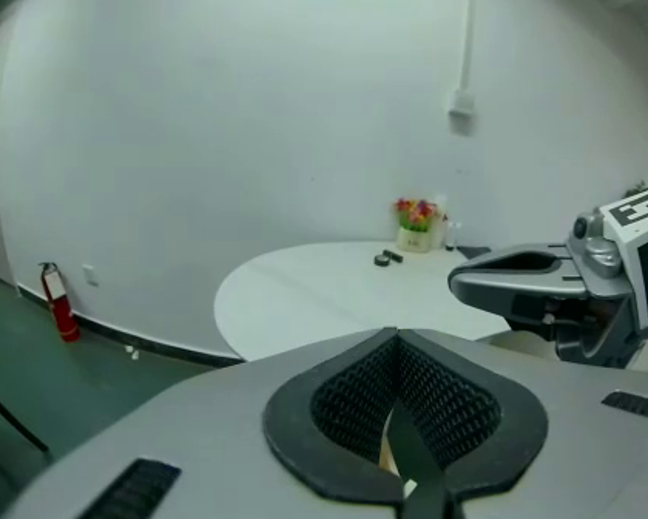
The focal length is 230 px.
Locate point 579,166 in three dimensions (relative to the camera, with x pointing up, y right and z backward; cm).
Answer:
(42.0, 123.5, -64.2)

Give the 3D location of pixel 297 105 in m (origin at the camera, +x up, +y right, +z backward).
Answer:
(0.518, -0.118, -0.712)

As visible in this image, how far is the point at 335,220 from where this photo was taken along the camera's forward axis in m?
0.857

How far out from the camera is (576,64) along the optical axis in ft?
1.433

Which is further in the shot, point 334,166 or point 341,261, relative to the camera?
point 334,166

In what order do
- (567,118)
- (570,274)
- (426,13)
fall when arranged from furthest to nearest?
(567,118)
(426,13)
(570,274)

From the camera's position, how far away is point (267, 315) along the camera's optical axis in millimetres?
474

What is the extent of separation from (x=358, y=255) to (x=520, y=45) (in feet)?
3.720

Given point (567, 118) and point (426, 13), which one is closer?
point (426, 13)

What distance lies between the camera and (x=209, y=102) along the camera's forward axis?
72.8cm

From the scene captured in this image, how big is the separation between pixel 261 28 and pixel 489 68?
895 mm

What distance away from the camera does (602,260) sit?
0.088 meters

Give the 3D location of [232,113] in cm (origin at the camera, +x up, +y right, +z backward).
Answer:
(49.4, -35.3, -73.9)

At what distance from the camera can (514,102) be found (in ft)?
1.956

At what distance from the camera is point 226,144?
784 millimetres

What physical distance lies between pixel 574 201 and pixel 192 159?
1755 millimetres

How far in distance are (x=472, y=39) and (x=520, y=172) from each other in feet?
1.978

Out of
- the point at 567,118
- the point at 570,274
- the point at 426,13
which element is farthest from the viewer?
the point at 567,118

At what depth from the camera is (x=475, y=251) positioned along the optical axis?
0.786 metres

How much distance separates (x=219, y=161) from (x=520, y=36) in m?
1.355

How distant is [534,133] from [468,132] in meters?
0.354

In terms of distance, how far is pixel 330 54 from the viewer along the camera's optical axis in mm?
627

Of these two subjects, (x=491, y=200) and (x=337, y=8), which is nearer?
(x=337, y=8)
